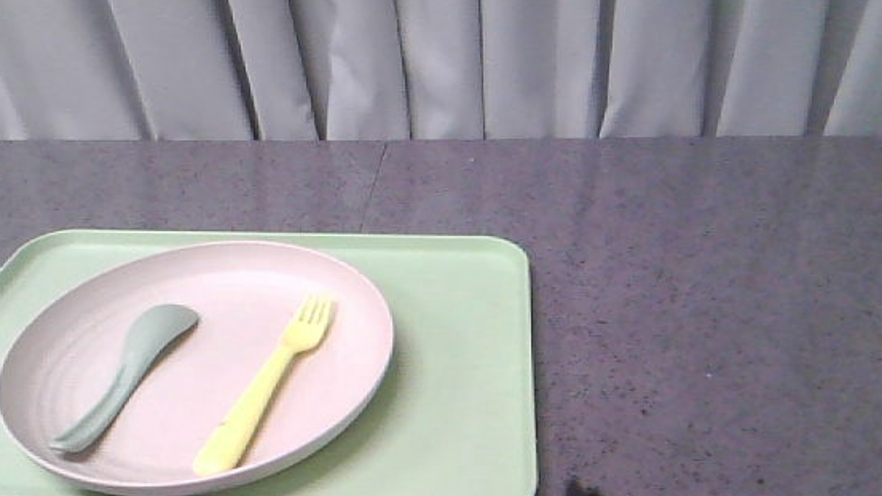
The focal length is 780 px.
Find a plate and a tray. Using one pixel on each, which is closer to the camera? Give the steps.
Plate: pixel (246, 287), depth ≈ 53.0 cm
Tray: pixel (433, 460), depth ≈ 40.5 cm
Comparison: 40.5 < 53.0
Closer: tray
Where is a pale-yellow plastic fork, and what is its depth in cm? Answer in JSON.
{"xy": [302, 335], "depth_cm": 48.8}
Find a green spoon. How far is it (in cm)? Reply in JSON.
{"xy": [160, 324], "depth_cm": 48.8}
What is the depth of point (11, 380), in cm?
44.2
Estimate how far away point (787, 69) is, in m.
0.679
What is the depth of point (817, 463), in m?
0.392
